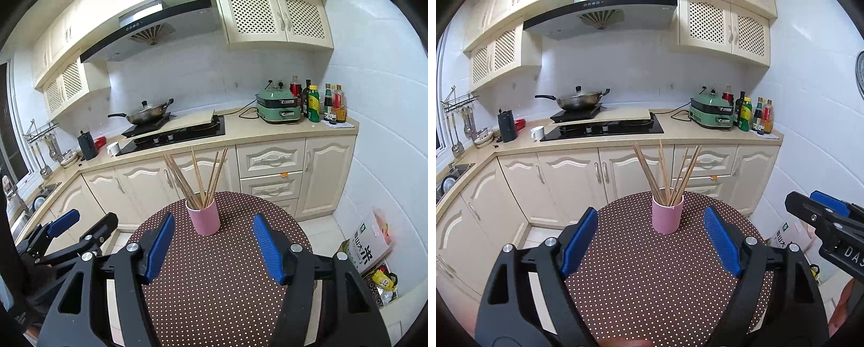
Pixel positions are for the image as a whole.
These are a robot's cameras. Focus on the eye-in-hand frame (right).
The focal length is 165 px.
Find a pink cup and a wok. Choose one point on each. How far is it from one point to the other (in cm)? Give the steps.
Pink cup: pixel (668, 217), depth: about 39.8 cm
Wok: pixel (578, 100), depth: about 87.2 cm
Difference in the image plane: about 71.0 cm
Depth difference = 87.2 - 39.8 = 47.4 cm
Total distance = sqrt(difference in the image plane^2 + depth difference^2) = sqrt(71.0^2 + 47.4^2) = 85.4 cm
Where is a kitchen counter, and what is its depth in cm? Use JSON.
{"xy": [677, 133], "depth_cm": 89.8}
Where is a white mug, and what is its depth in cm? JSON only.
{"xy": [538, 132], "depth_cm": 83.6}
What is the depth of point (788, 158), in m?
0.84
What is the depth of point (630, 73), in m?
1.15
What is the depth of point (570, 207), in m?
1.04
